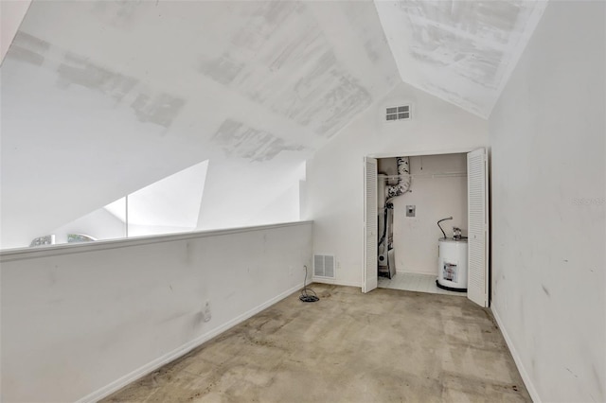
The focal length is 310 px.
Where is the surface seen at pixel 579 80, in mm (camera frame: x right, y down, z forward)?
(1250, -545, 1408)

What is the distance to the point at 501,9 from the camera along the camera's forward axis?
2049 mm

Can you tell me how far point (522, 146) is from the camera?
2.40 metres

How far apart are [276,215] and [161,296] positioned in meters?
4.25

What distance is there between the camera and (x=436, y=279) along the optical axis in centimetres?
519

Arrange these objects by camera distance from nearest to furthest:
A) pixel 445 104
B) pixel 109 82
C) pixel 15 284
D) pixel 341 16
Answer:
pixel 15 284 → pixel 109 82 → pixel 341 16 → pixel 445 104

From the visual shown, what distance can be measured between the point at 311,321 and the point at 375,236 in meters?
1.95

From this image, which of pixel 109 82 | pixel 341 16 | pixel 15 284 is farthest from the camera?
pixel 341 16

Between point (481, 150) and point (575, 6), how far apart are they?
283 cm

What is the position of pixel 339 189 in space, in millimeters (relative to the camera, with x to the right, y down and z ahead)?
(603, -196, 5160)

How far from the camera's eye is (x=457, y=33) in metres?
2.60

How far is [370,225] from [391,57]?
2352 millimetres

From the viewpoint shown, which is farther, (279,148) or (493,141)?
(279,148)

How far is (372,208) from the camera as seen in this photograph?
4824 millimetres

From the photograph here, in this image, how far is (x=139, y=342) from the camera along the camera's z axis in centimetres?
238

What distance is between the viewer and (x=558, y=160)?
167 centimetres

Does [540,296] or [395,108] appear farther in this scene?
[395,108]

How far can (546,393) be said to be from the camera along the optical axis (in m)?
1.83

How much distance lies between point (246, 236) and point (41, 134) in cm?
205

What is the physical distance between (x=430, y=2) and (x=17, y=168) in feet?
11.6

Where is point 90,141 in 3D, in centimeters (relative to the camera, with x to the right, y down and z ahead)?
(-180, -51, 264)

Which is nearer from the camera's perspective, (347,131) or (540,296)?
(540,296)

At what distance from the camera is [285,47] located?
111 inches
